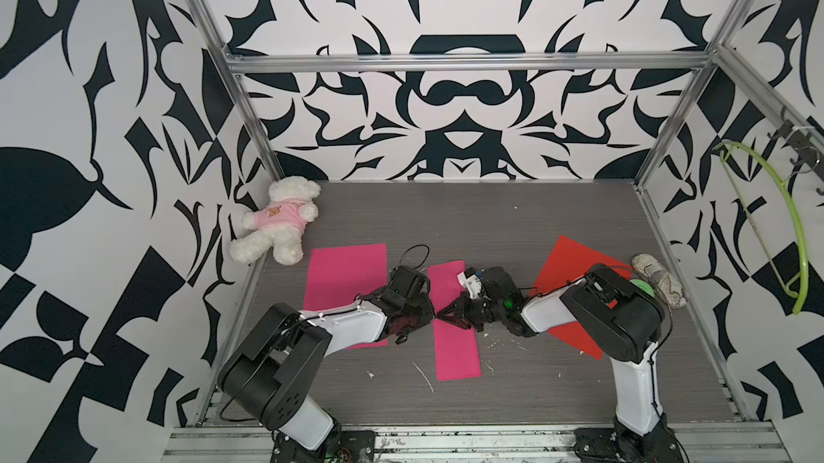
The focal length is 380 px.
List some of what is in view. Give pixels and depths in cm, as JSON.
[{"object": "white teddy bear pink shirt", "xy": [279, 227], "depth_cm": 101.5}]
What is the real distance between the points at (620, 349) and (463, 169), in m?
0.815
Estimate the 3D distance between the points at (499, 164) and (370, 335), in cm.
75.4
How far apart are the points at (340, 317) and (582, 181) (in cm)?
98.5
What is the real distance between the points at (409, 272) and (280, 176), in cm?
69.2
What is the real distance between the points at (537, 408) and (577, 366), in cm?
13.9
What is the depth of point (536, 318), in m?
0.711
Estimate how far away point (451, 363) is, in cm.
86.5
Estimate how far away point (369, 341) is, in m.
0.645
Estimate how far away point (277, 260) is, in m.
0.950
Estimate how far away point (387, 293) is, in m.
0.738
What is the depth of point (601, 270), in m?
0.594
